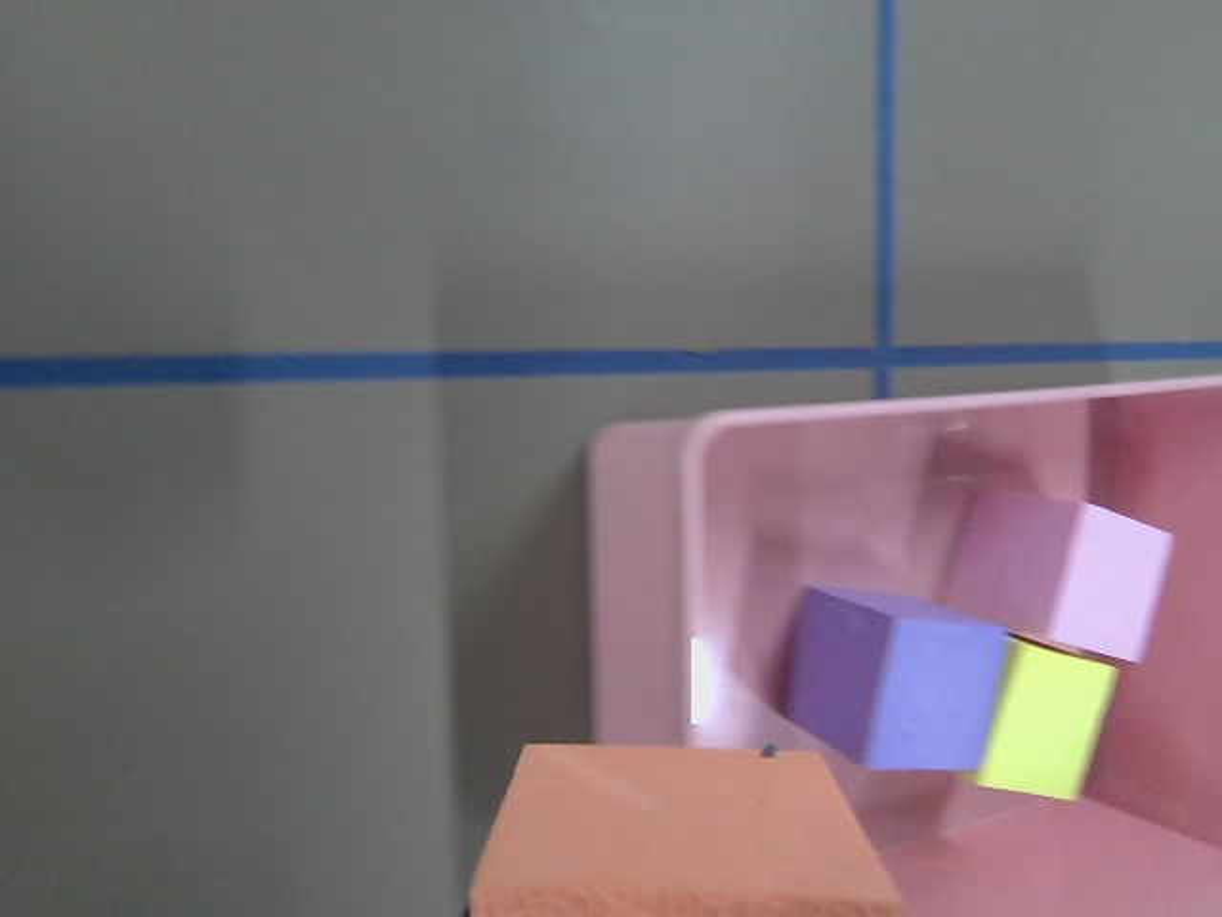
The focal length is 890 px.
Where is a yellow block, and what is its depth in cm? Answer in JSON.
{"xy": [1054, 698], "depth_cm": 38.6}
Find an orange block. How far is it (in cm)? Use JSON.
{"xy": [608, 830], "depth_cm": 13.0}
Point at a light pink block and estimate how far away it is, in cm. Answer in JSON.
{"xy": [1066, 572], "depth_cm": 38.4}
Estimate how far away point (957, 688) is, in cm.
36.5
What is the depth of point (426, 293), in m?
0.328
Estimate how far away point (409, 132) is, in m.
0.320
